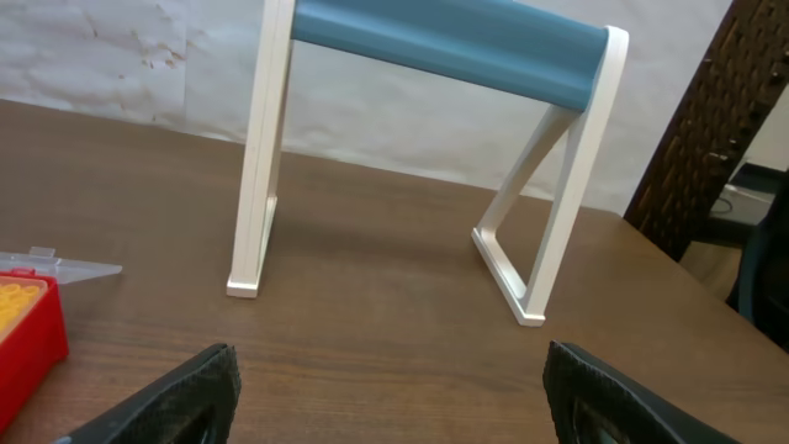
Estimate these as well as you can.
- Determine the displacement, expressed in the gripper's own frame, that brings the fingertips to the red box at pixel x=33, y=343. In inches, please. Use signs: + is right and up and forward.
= -8.2, -3.7, 3.7
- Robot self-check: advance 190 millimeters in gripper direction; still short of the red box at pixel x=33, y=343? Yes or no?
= No.
